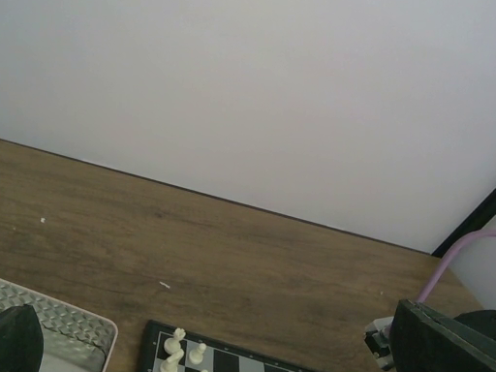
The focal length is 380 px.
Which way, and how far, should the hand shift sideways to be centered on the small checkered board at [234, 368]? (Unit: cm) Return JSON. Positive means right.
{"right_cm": 2.2}

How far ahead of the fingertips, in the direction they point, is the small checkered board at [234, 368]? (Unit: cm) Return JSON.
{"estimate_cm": 22.2}

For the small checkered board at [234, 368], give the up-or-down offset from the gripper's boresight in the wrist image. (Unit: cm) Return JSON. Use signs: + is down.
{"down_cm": 28.2}

